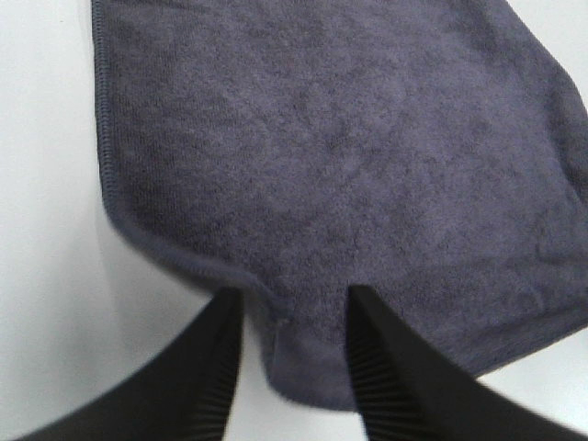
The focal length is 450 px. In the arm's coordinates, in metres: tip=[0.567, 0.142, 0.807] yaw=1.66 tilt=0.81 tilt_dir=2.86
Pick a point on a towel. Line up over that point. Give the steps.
Towel: pixel (322, 165)
Spot straight below the gripper: (221, 340)
Error right in the picture ≈ 0.048 m
Error up in the picture ≈ 0.090 m
Picture right, in the arm's axes = (cos(yaw), sin(yaw)) = (cos(1.66), sin(1.66)) = (-0.089, 0.996)
Picture up, in the arm's axes = (-sin(yaw), cos(yaw)) = (-0.996, -0.089)
Move = error right × picture right + error up × picture up = 0.048 × (-0.089, 0.996) + 0.090 × (-0.996, -0.089) = (-0.094, 0.040) m
Target = tip + move = (0.567, 0.142) + (-0.094, 0.040) = (0.473, 0.182) m
Distance to move = √((-0.094)² + 0.040²) = 0.102 m
Lined up before the move (within 0.02 m)? 0.102 ≥ 0.02, so no
